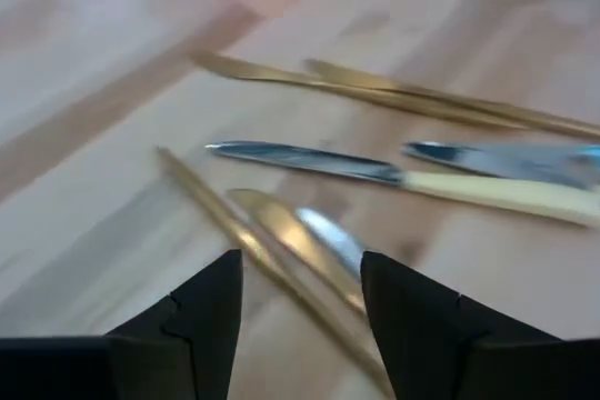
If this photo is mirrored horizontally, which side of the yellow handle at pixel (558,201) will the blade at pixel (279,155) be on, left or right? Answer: right
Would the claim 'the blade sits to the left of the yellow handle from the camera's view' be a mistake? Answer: no
